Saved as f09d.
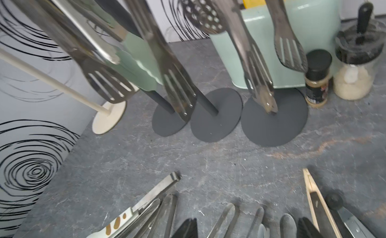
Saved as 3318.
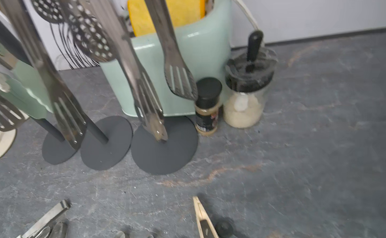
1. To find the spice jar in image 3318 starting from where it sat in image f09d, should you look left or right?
Left
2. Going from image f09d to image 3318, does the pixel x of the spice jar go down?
Yes
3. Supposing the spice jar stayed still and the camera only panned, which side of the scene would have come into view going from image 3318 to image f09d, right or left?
Left
